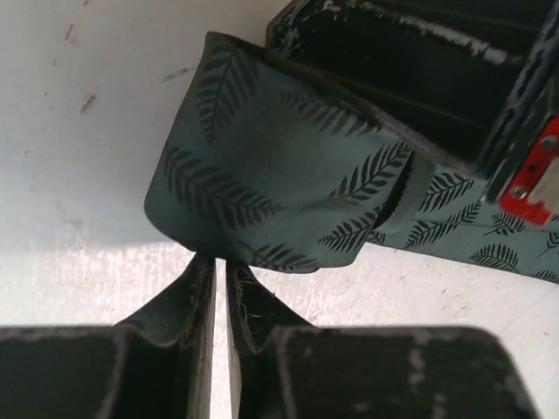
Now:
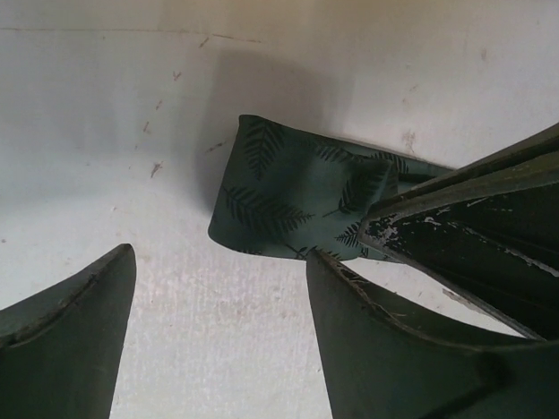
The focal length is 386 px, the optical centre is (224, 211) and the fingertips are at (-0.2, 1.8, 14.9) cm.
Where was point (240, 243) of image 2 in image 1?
[181, 231]
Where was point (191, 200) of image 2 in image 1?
[140, 149]
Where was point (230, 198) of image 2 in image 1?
[170, 163]
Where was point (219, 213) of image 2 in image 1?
[157, 183]
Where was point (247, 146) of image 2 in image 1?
[202, 86]
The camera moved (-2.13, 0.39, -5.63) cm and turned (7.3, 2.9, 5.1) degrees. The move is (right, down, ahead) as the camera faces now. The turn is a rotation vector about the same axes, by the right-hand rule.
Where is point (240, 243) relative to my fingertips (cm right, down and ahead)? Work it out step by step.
In image 1: (181, 231)
Lens distortion: small
With the camera's turn undone = (181, 231) rotated by (-7.3, -2.9, -5.1) degrees = (164, 286)
Disparity in x = 164 - 240 = -76 px
Pixels from centre = 164 - 224 = -60 px
Depth = (focal length * move right - pixels from centre * move ahead) / disparity = (386 * (-2.13) - (-60) * (-5.63)) / (-76) = (-822.18 - 337.8) / (-76) = -1159.98 / (-76) = 15.3 cm
Right of the camera = (x - centre x) * depth / focal length = (240 - 224) * 15.3 / 386 = 0.6 cm
Down from the camera = (y - centre y) * depth / focal length = (243 - 211) * 15.3 / 386 = 1.3 cm
From the fingertips = (right, down, depth) - fingertips = (0.6, 1.3, 15.3) - (-0.2, 1.8, 14.9) = (0.8, -0.5, 0.4) cm
If I closed now, would that point be between the fingertips? maybe
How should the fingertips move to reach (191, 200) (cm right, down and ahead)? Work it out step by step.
In image 1: (140, 149)
Lens distortion: small
With the camera's turn undone = (140, 149) rotated by (-7.3, -2.9, -5.1) degrees = (117, 207)
Disparity in x = 117 - 191 = -74 px
Pixels from centre = 117 - 224 = -107 px
Depth = (focal length * move right - pixels from centre * move ahead) / disparity = (386 * (-2.13) - (-107) * (-5.63)) / (-74) = (-822.18 - 602.41) / (-74) = -1424.59 / (-74) = 19.3 cm
Right of the camera = (x - centre x) * depth / focal length = (191 - 224) * 19.3 / 386 = -1.6 cm
Down from the camera = (y - centre y) * depth / focal length = (200 - 211) * 19.3 / 386 = -0.6 cm
From the fingertips = (right, down, depth) - fingertips = (-1.6, -0.6, 19.3) - (-0.2, 1.8, 14.9) = (-1.4, -2.4, 4.4) cm
If I closed now, would that point be between the fingertips? no
